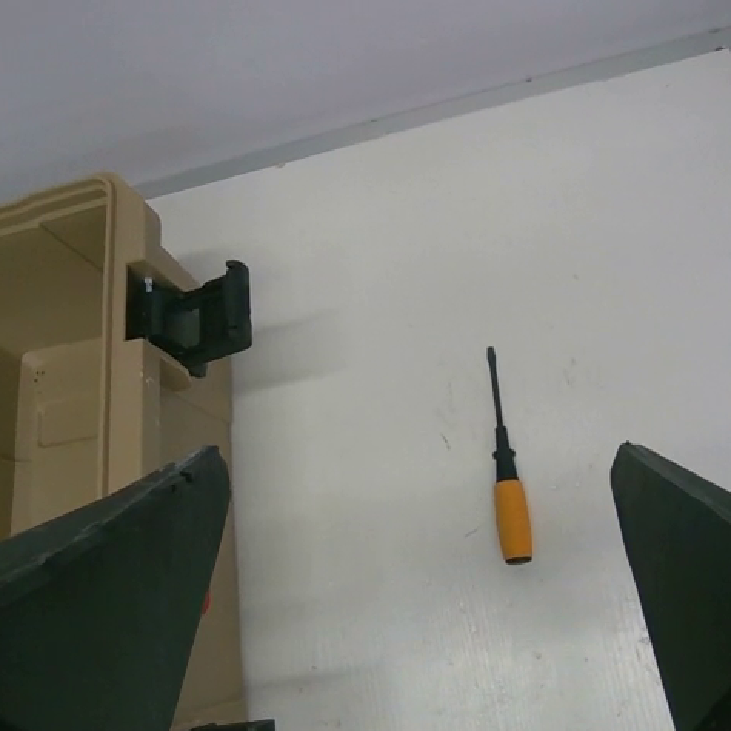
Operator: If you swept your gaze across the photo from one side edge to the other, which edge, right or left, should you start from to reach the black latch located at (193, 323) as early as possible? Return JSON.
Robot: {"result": "left"}
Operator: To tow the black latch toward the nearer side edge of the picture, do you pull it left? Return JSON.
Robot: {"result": "yes"}
